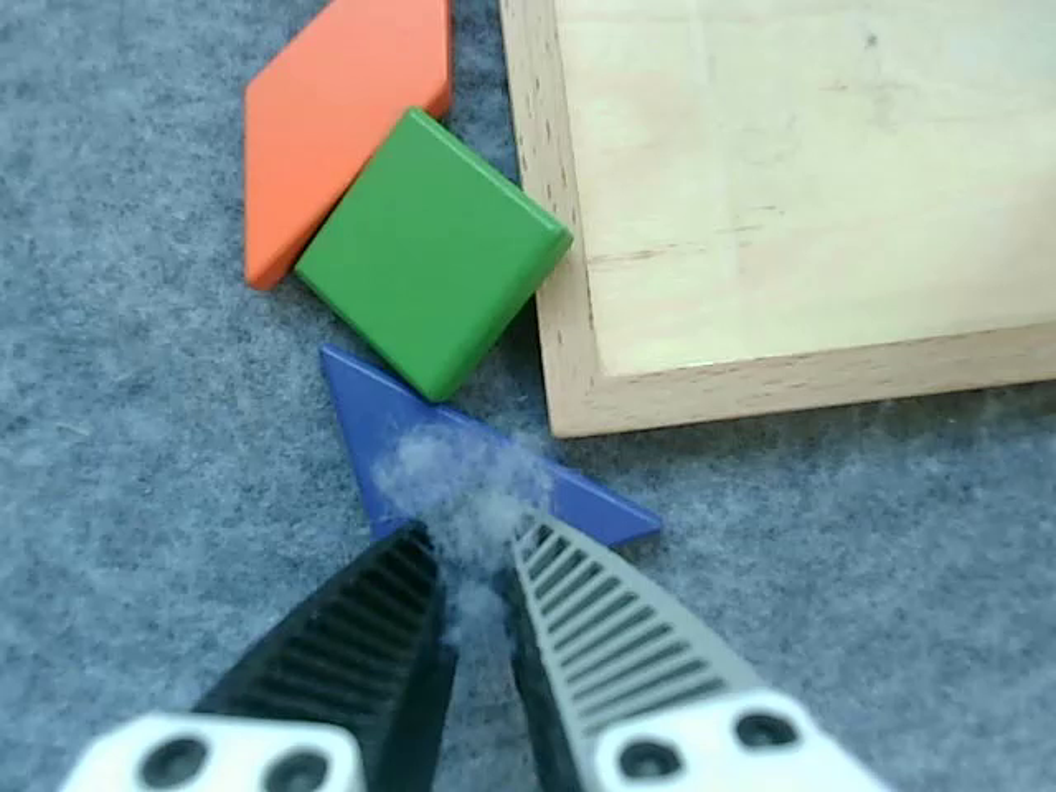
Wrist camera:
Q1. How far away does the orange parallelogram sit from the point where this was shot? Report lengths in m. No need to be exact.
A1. 0.13 m

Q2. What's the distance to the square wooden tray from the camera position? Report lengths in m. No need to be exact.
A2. 0.13 m

